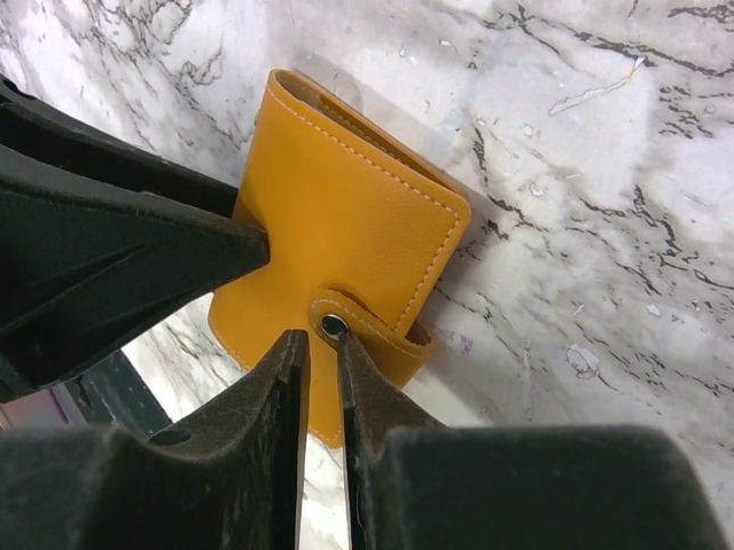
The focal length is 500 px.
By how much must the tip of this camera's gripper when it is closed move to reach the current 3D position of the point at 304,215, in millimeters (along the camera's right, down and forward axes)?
(-5, -37, 0)

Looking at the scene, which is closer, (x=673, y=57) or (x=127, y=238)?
(x=673, y=57)

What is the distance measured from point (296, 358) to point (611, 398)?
7.7cm

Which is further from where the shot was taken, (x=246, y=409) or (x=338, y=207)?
(x=338, y=207)

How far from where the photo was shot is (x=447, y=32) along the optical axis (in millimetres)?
125

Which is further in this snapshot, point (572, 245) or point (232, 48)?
point (232, 48)

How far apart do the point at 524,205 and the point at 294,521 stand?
9.1 centimetres

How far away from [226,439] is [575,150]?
95 millimetres

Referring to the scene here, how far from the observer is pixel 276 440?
0.085 metres

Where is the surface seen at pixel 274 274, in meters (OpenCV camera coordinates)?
(-0.031, 0.000, 0.164)

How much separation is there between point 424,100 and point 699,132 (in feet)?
0.206

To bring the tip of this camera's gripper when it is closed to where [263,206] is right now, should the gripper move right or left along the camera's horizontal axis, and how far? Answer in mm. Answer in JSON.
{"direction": "left", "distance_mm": 20}

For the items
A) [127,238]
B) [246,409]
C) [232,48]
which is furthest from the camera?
[232,48]

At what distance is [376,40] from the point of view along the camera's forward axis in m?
0.138

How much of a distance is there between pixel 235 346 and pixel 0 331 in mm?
83

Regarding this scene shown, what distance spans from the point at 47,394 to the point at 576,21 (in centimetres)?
51.9

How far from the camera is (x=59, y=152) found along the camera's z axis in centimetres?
14.4

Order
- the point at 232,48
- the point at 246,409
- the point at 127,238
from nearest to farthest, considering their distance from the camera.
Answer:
the point at 246,409 → the point at 127,238 → the point at 232,48

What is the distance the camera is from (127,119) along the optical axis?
23.6 cm

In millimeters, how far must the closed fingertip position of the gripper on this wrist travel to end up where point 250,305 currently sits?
43

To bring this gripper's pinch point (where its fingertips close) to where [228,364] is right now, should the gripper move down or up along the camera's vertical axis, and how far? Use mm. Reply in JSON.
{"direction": "down", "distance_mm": 23}

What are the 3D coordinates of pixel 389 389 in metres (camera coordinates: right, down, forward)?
(0.004, 0.022, 0.098)

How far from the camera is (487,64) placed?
12.1cm

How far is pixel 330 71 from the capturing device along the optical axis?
15.1cm

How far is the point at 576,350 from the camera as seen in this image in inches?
4.95

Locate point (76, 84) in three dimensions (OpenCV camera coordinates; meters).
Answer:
(-0.159, -0.104, 0.261)

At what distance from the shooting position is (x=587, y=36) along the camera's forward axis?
0.349 feet
